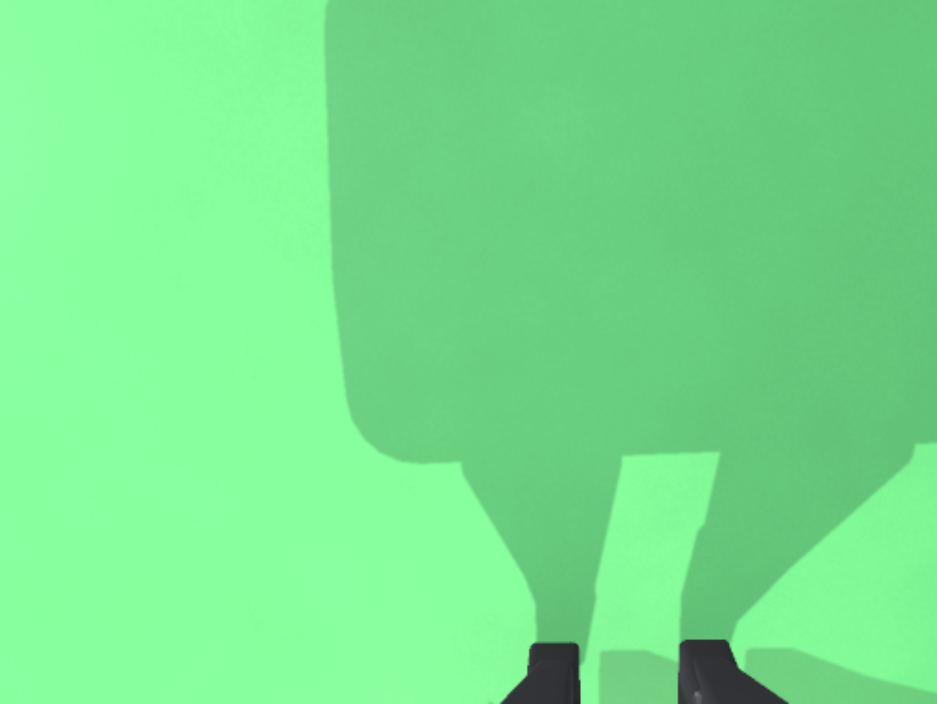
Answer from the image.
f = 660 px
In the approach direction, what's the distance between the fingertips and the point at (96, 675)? 0.6 cm
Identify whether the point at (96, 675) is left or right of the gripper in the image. left
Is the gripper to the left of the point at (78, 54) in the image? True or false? false
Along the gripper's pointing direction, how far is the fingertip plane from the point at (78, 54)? 0.8 cm
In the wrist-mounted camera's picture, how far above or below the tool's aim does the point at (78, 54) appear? up: 12.0 cm
